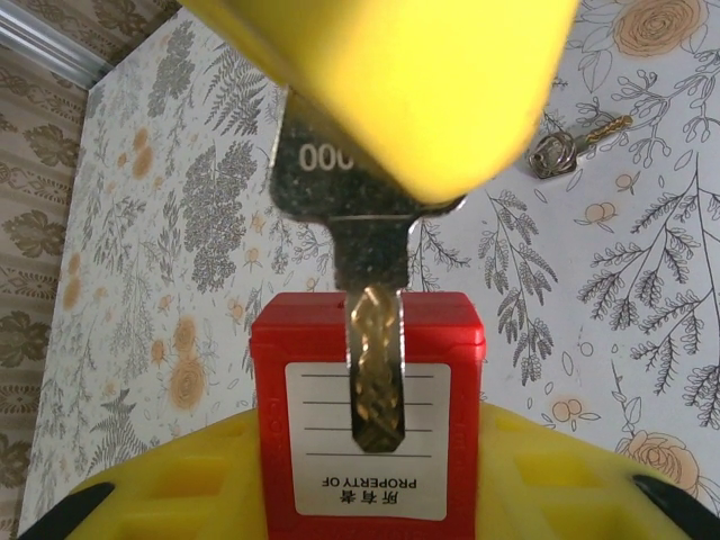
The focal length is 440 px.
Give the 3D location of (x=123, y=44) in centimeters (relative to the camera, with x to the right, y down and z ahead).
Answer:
(-36.9, -34.7, 66.5)

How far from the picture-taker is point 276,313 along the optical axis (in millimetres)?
76

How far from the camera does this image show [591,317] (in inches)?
8.31

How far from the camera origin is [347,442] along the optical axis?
0.241ft

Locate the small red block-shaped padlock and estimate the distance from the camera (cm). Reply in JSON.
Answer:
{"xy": [428, 338], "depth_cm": 6.9}

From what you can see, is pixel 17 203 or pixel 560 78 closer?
pixel 560 78

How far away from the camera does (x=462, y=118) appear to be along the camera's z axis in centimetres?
4.2

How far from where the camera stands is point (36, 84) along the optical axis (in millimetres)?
633

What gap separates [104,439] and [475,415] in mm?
453

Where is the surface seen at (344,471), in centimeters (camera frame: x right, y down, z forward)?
(-0.3, 3.4, 7.5)

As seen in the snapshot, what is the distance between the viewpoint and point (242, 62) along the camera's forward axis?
443mm

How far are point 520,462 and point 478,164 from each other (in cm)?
4.9

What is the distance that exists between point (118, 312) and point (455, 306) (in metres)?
0.467

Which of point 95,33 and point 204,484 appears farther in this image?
point 95,33

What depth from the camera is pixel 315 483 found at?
0.075 meters

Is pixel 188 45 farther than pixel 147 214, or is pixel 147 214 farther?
pixel 188 45

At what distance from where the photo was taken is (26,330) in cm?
53.8

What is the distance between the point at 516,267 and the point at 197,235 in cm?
29.7
